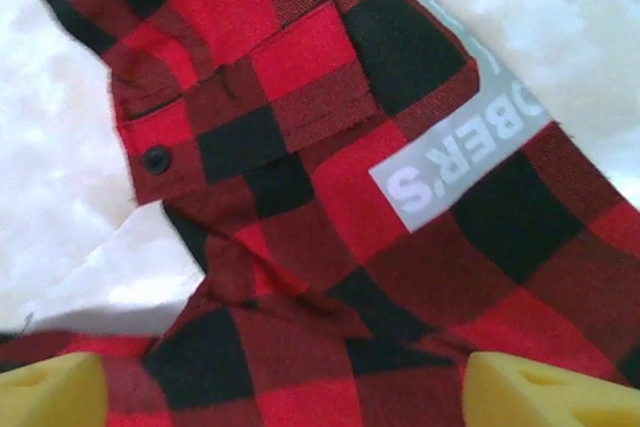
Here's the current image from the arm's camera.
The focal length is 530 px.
(1) Sweeping across the image from its left edge, which of the dark button at [156, 158] or the white tag at [439, 165] would the gripper draw level with first?
A. the white tag
B. the dark button
Solution: B
(2) If the dark button at [156, 158] and the white tag at [439, 165] swapped places, which way would the white tag at [439, 165] have to move across the image, left or right?
A. right
B. left
Solution: B
